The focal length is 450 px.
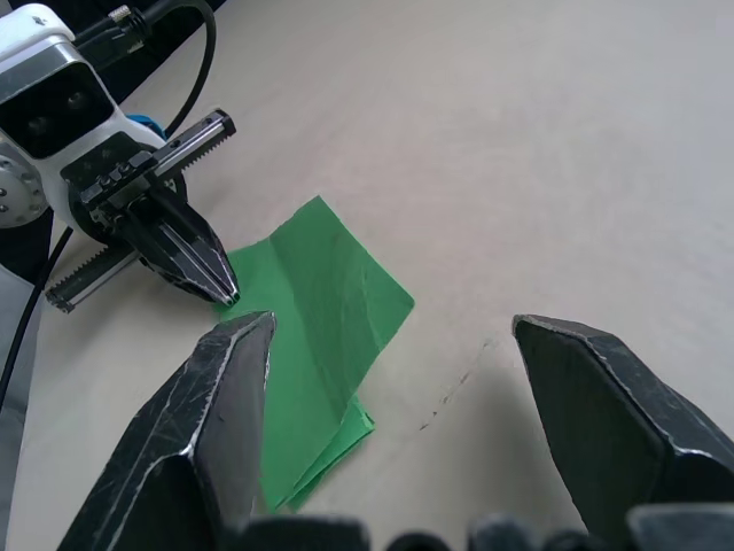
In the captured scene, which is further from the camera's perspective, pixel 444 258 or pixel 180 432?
pixel 444 258

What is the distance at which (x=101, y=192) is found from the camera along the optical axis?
7.43 inches

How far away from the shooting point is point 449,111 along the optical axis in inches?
7.16

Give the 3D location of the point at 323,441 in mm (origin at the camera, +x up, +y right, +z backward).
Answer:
(-47, -12, -126)

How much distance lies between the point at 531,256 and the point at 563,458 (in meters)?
0.062

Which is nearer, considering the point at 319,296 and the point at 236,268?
the point at 319,296

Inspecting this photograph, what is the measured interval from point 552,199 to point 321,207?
0.312ft

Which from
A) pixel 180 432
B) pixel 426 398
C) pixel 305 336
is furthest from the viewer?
pixel 305 336

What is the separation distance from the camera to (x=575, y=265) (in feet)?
0.396

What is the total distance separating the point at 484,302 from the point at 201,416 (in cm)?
8.7

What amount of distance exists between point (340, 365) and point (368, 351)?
0.011 meters

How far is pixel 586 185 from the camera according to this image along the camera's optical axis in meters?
0.131

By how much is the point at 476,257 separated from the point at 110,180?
0.158 metres

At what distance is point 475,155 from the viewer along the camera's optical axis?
161mm

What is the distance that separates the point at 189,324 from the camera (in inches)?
7.80

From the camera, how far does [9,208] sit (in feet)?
0.831

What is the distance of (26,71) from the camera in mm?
160

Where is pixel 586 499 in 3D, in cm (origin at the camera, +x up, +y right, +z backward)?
(-3.8, 3.7, -7.5)

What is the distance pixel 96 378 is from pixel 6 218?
0.126 meters

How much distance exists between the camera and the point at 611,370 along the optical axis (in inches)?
2.70

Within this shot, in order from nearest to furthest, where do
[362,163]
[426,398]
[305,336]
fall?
1. [426,398]
2. [305,336]
3. [362,163]

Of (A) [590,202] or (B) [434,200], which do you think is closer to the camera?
(A) [590,202]

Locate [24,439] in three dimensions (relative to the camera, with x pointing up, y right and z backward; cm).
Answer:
(-7.9, -16.2, -20.9)
